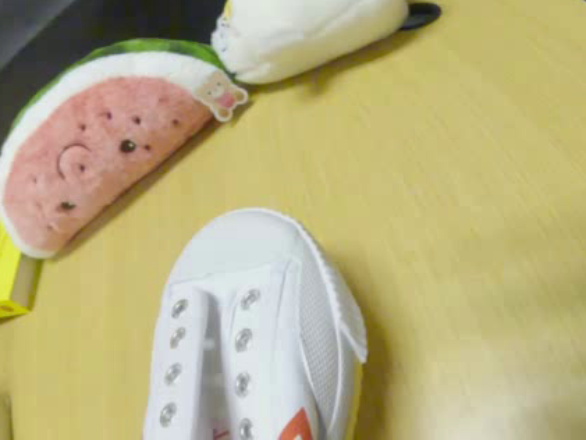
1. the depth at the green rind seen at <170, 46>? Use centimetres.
38.9 cm
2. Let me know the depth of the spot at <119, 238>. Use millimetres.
406 mm
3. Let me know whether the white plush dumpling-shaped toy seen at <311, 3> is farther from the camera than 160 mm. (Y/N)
Y
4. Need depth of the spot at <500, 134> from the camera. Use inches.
9.9 in
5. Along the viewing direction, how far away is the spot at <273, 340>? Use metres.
0.141 m
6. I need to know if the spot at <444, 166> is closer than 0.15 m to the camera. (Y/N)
N
